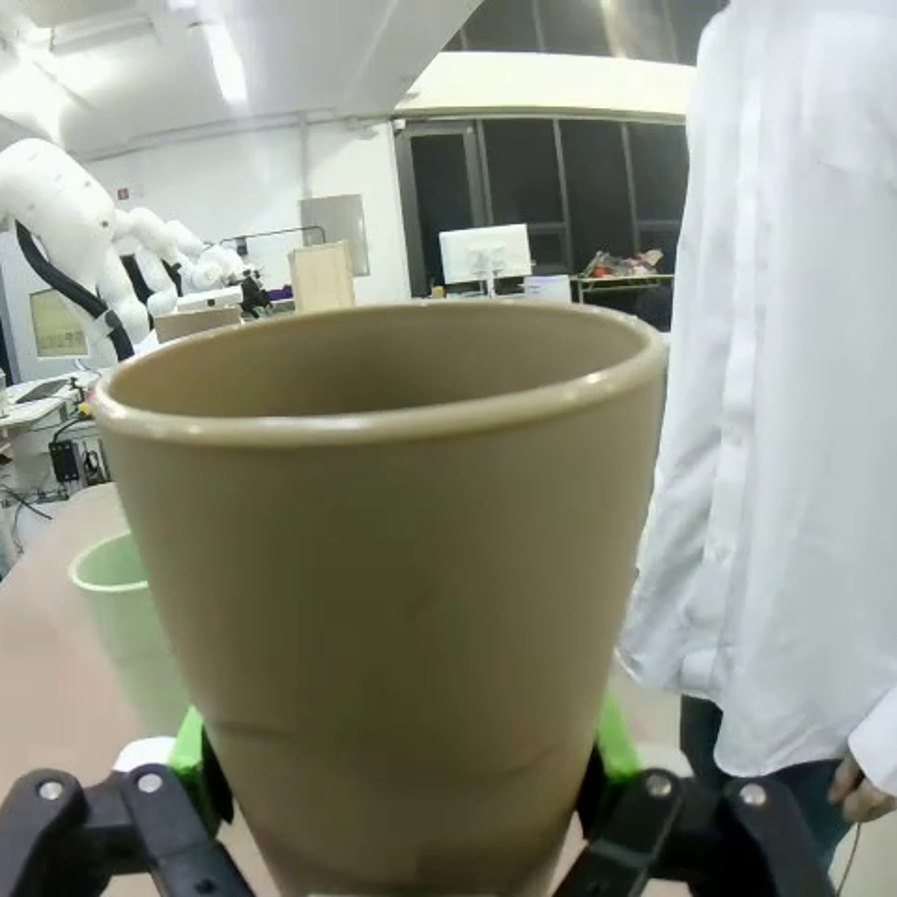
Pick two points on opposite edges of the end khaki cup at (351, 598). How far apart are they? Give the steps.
Physical size ~ 5.5 cm
Edges: (156, 598), (625, 598)
Apparent size = 625 - 156 = 469 px
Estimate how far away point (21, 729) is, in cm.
47.1
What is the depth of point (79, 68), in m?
3.437
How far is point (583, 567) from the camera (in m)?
0.066
